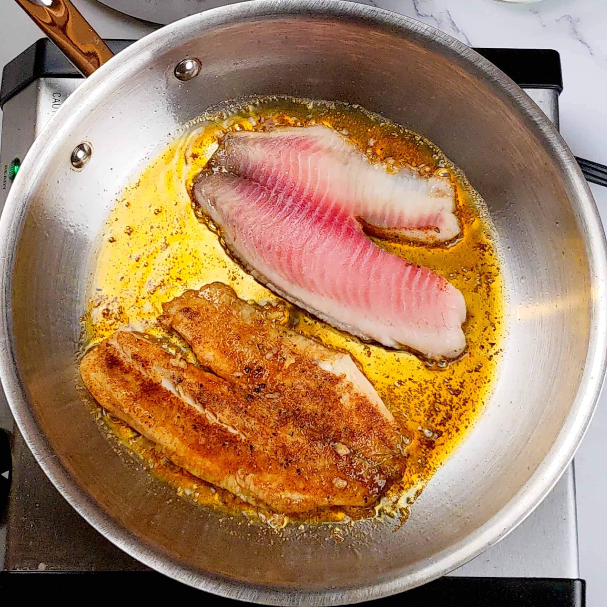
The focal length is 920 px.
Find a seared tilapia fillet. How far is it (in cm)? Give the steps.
Pixel: (252, 411)
Edge pixels: (90, 351), (403, 467)
Size in the image = sqrt((403 - 90)^2 + (467 - 351)^2) = 334 px
Real size: about 17.5 cm
Distance = focal length * real size / size in the image = 920 * 17.5 / 334 = 48.2 cm
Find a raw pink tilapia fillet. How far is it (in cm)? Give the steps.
Pixel: (327, 256)
Edge pixels: (202, 174), (462, 349)
Size in the image = sqrt((462 - 202)^2 + (349 - 174)^2) = 313 px
Real size: about 17.1 cm
Distance = focal length * real size / size in the image = 920 * 17.1 / 313 = 50.3 cm
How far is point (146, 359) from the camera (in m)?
0.48
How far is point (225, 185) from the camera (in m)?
0.51
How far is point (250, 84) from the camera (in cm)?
51.7
